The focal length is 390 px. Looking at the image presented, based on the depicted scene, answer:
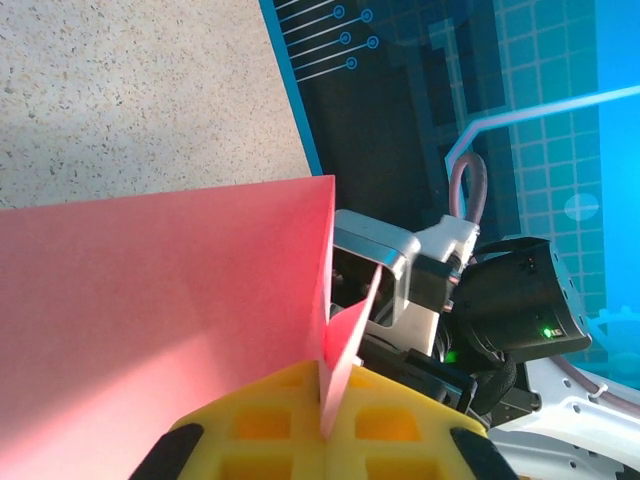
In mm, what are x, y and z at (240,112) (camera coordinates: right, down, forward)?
(-96, -153, 469)

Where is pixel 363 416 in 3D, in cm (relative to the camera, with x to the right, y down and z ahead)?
(0.8, 3.1, 6.9)

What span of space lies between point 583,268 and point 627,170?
0.158 meters

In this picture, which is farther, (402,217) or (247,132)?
(402,217)

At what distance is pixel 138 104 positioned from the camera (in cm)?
33.0

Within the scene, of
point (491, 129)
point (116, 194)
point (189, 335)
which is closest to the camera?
point (189, 335)

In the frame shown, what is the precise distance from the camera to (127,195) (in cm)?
30.9

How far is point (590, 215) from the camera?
56.8 cm

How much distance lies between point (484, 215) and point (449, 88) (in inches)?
8.12

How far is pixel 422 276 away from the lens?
0.527ft

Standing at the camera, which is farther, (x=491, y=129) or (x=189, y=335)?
(x=491, y=129)

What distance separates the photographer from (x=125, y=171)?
0.311 m

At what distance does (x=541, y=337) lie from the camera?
20.9 centimetres

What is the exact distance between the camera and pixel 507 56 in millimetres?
532

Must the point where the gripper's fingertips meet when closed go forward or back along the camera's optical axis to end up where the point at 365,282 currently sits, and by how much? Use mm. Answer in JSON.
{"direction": "forward", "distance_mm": 73}

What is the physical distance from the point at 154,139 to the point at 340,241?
254 mm

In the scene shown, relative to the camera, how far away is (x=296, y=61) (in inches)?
24.88

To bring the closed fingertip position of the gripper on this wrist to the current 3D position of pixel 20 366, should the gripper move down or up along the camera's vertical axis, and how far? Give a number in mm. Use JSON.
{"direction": "down", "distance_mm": 18}

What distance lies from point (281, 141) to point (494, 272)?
0.394 metres

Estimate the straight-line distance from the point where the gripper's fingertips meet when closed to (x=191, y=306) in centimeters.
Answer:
10.1

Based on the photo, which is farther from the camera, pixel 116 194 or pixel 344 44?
pixel 344 44

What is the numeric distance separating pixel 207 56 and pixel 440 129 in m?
0.359

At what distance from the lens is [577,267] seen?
603 millimetres

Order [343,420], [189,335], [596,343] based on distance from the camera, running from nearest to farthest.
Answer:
[343,420] → [189,335] → [596,343]

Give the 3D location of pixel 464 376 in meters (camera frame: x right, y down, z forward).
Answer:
(0.068, 0.064, 0.182)

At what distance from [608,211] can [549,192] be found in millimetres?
82

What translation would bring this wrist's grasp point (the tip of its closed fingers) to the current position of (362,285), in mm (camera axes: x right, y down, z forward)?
(17, -14, 75)
